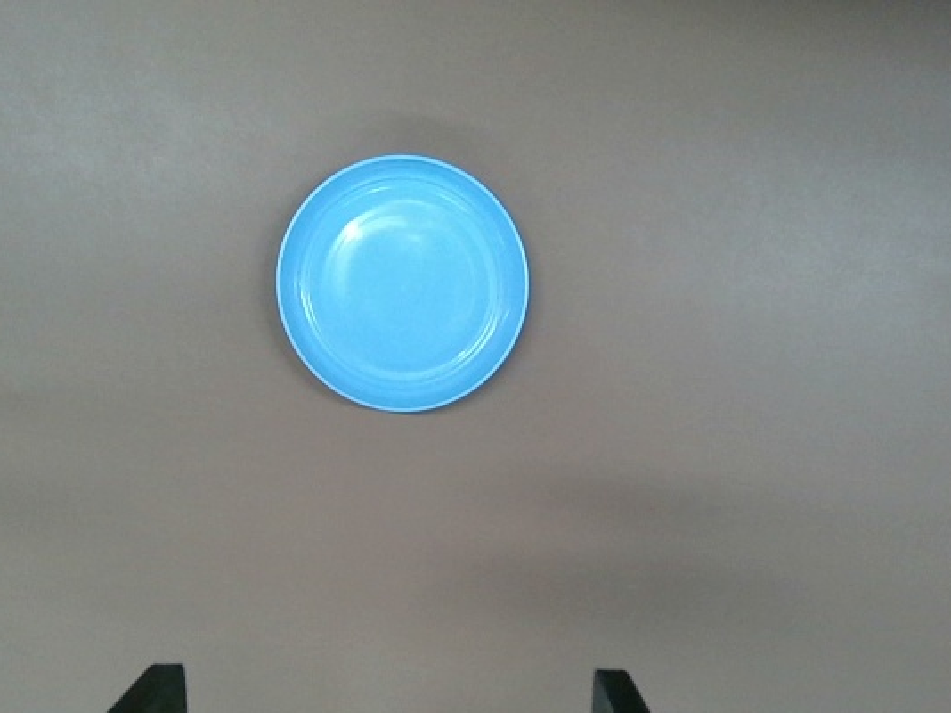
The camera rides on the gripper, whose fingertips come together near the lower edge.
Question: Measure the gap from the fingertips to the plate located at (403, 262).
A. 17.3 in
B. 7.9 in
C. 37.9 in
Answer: A.

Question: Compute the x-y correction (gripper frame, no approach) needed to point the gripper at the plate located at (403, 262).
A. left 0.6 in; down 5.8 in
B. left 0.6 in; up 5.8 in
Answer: B.

